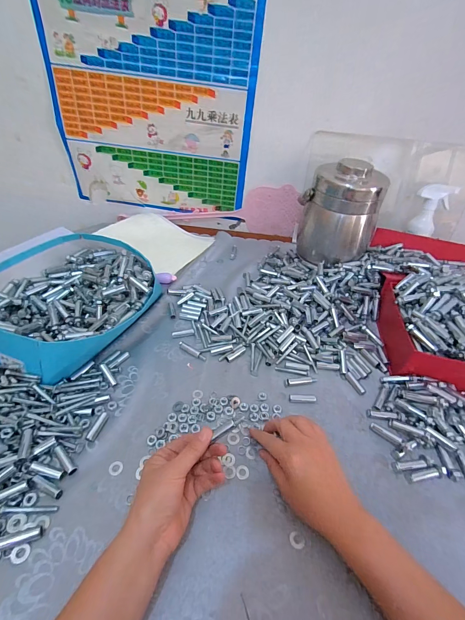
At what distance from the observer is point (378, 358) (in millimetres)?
519

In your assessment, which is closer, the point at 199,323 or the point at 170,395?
the point at 170,395

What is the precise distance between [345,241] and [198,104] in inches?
17.79

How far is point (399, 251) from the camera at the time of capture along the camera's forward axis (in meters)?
0.697

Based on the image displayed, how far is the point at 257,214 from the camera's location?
2.738 ft

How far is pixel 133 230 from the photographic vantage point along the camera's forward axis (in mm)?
773

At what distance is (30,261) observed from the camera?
575 millimetres

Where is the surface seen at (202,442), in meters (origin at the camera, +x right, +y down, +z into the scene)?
(-0.033, 0.146, 0.326)

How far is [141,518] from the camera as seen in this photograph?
0.270m

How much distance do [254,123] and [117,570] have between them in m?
0.795

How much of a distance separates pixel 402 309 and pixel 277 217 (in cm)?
44.1

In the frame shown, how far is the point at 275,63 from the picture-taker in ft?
2.005

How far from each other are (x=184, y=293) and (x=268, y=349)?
0.219 meters

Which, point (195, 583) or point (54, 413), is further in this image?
point (54, 413)

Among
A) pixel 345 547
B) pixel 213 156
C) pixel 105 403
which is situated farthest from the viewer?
pixel 213 156

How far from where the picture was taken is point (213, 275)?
682 mm

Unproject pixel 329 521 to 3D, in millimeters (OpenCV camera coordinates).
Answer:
(98, 215, 301)

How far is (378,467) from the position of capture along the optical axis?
15.39 inches

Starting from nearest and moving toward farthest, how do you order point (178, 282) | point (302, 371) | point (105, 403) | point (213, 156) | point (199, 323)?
point (105, 403) < point (302, 371) < point (199, 323) < point (178, 282) < point (213, 156)

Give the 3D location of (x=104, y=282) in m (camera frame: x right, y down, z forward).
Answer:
(-0.226, -0.048, 0.525)

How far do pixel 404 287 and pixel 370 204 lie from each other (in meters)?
0.184

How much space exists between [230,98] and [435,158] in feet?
1.578

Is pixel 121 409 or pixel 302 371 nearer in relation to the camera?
pixel 121 409
